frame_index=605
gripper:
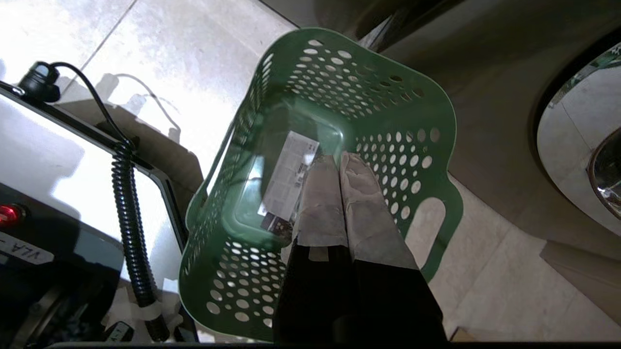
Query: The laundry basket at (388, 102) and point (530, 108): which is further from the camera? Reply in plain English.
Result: The laundry basket at (388, 102) is the farther one.
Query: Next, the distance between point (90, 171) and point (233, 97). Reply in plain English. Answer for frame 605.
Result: approx 29.6 cm
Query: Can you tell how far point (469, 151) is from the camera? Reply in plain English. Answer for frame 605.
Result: Point (469, 151) sits about 56.6 cm away.
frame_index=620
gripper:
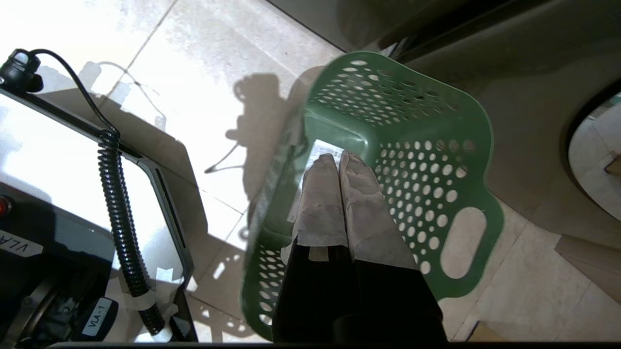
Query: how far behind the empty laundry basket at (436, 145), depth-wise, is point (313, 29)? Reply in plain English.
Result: Roughly 7.9 cm.
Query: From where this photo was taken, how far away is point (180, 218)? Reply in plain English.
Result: About 62.0 cm from the camera.
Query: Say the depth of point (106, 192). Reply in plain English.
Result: 35.3 cm, roughly.
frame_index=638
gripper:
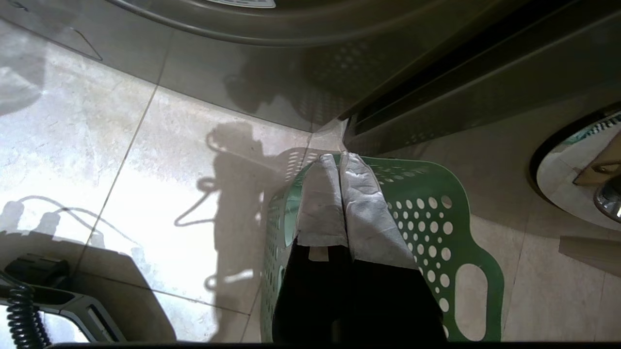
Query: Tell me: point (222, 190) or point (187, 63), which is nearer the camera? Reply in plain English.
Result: Pretty sure it's point (187, 63).
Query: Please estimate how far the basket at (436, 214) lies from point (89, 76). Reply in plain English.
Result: My estimate is 66.0 cm.
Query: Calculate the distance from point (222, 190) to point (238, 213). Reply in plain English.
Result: About 5.5 cm.
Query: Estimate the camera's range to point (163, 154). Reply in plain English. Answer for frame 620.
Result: It's roughly 59.5 cm from the lens.
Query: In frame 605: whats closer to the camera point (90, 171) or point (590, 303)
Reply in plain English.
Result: It's point (90, 171).
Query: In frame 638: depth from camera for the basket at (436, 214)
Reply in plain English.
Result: Estimated at 48.8 cm.
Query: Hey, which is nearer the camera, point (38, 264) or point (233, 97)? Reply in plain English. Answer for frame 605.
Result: The closer one is point (38, 264).
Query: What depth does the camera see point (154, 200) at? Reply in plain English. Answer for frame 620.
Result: 40.5 cm or so.
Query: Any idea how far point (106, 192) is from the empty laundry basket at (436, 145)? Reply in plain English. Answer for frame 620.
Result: Around 46.5 cm, point to point.
